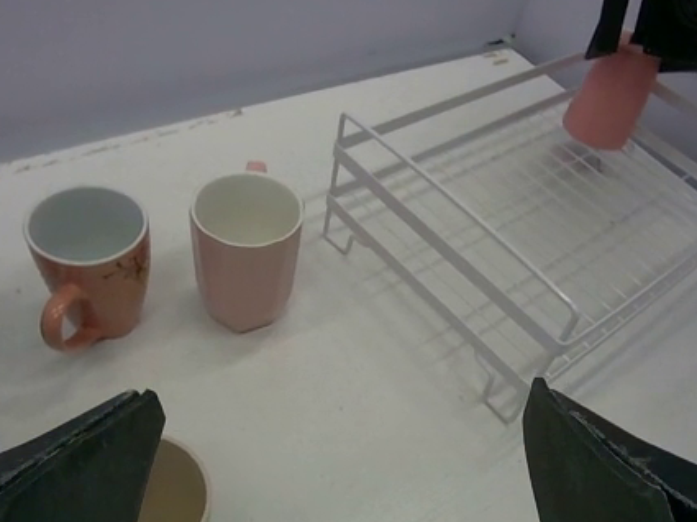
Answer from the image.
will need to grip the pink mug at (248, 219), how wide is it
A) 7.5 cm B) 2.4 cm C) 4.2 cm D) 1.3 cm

A) 7.5 cm

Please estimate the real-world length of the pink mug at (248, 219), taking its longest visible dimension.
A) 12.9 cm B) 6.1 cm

A) 12.9 cm

